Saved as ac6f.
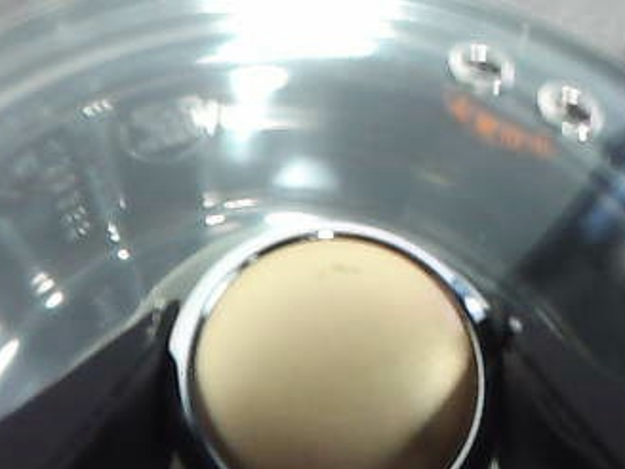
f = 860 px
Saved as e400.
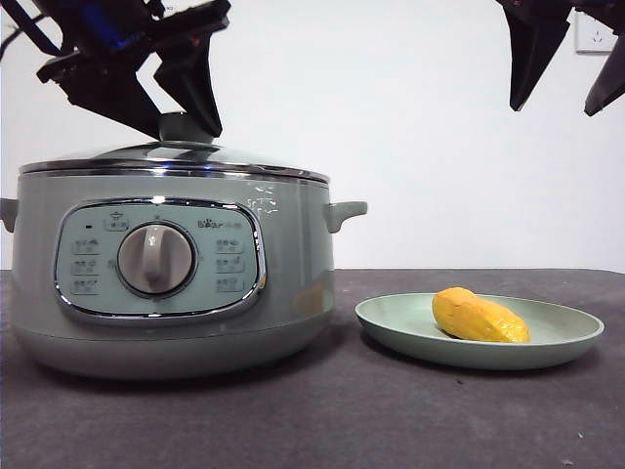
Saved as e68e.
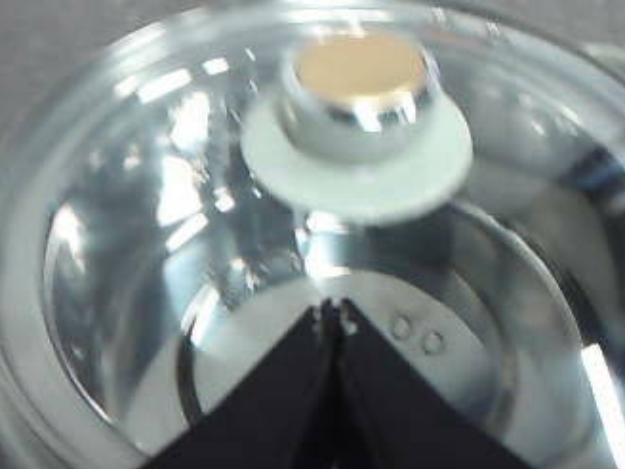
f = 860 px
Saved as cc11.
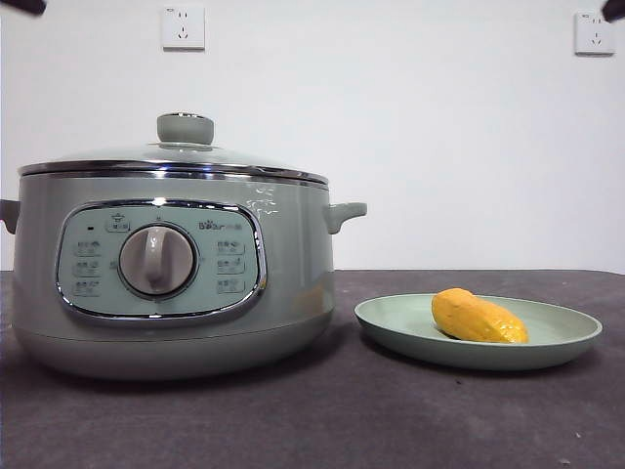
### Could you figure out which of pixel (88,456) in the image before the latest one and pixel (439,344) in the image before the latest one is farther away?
pixel (439,344) in the image before the latest one

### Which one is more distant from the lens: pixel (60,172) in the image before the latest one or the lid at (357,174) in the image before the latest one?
pixel (60,172) in the image before the latest one

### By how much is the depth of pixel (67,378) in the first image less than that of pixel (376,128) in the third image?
5.1 inches

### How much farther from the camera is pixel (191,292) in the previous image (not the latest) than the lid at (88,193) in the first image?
4.8 inches

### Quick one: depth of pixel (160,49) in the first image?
around 8.4 inches

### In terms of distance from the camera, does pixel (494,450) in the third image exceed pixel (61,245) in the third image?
no

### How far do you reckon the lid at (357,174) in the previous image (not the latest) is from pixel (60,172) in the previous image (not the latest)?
around 4.8 inches

